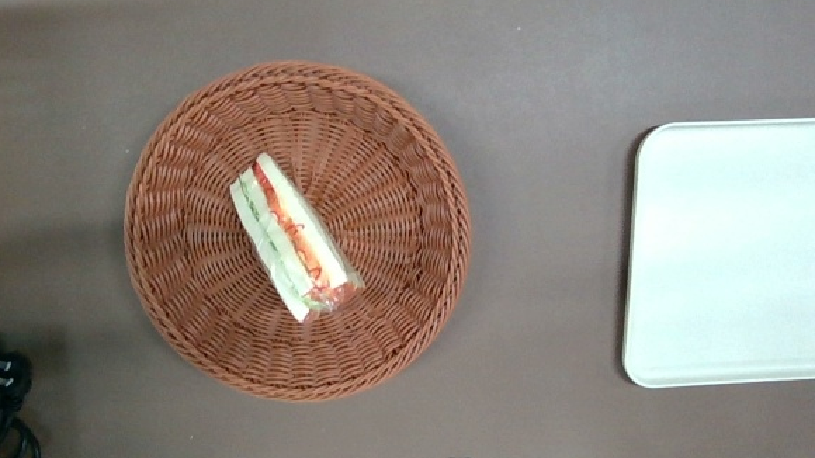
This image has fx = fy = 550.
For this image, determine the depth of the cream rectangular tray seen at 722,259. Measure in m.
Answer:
0.538 m
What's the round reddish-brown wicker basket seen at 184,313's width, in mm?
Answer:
292 mm
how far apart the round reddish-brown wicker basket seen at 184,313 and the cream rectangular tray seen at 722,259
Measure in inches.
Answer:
20.6 in
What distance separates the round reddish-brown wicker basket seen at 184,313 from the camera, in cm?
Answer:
49.3 cm
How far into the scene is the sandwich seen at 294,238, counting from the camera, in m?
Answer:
0.419 m
